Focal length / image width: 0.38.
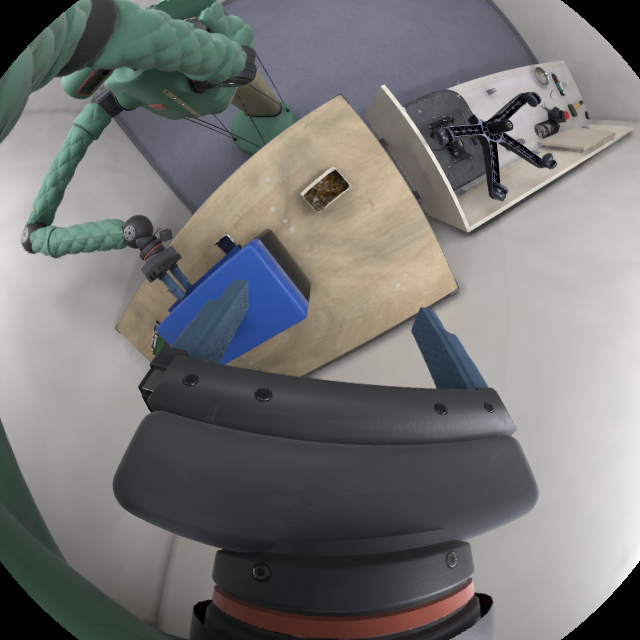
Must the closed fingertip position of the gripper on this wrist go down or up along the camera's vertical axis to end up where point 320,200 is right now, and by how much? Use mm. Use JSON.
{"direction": "up", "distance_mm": 288}

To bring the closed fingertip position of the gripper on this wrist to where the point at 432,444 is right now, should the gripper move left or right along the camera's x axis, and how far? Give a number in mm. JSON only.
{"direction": "right", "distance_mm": 20}

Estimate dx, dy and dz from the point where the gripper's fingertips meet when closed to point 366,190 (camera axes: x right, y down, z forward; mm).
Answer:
(108, -318, 390)

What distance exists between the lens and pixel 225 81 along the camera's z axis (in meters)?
0.375

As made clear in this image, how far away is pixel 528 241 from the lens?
0.590 m

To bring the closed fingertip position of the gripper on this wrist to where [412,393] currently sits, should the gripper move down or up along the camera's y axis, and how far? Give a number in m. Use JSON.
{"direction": "down", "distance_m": 0.030}

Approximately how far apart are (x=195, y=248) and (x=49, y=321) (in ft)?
2.602

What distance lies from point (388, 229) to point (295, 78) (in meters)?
1.916

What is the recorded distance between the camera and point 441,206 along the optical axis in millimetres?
940

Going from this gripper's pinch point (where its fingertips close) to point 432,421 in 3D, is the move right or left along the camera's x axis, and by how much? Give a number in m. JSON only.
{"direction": "right", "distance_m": 0.021}

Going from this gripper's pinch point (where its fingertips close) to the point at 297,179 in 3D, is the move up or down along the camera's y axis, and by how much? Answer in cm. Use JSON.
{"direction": "up", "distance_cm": 34.3}

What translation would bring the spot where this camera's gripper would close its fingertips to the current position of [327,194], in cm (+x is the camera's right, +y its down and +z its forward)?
(0.9, -29.9, 38.6)

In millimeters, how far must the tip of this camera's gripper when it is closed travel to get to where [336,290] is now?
551

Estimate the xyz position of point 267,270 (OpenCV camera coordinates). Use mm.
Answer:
(-108, -101, 480)

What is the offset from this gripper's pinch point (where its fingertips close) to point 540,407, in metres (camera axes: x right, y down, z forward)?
(0.411, 0.175, 0.150)

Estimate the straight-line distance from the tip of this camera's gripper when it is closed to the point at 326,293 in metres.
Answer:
0.555

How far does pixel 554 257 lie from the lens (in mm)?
471

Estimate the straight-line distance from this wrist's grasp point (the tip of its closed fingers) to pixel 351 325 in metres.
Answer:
0.615

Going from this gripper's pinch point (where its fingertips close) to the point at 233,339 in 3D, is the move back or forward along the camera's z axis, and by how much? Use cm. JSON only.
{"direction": "forward", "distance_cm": 42.7}

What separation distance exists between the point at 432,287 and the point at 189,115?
107.1 cm
